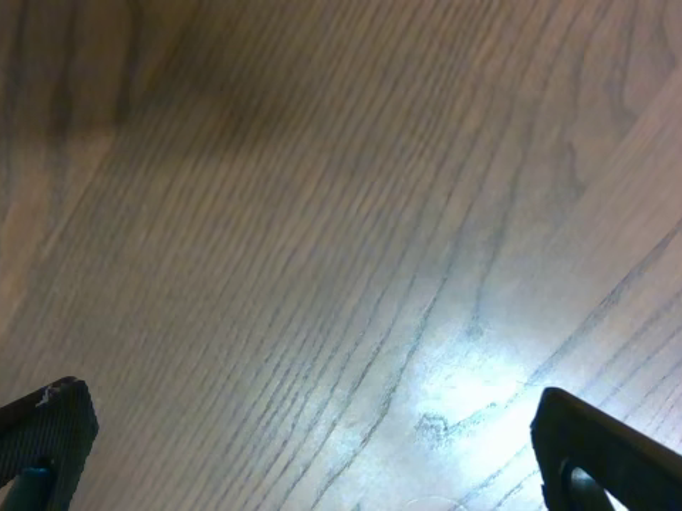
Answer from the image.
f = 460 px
Q1. Work out how far pixel column 601, row 408 is from the camera's viewpoint. Report lengths in cm. Round it. Just the number.
A1. 23

Q2. Tell which is farther away: pixel column 131, row 354 or pixel column 578, row 385.
A2. pixel column 578, row 385

Q3. the depth at pixel column 205, row 375? Report lengths in cm. Round it. Just the number.
A3. 20

